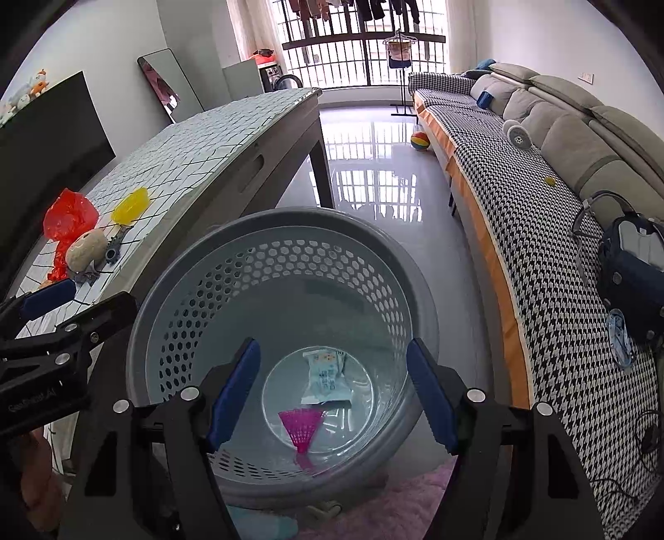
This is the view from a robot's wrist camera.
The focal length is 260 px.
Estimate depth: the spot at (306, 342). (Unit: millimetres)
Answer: Approximately 378 mm
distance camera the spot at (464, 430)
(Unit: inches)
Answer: Approximately 2.4 in
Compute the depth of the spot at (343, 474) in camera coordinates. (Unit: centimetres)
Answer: Approximately 10.4 cm
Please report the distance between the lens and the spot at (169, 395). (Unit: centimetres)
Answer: Approximately 19.0 cm
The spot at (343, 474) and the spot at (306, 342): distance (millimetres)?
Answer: Approximately 278 mm
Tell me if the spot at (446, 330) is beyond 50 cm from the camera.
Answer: Yes
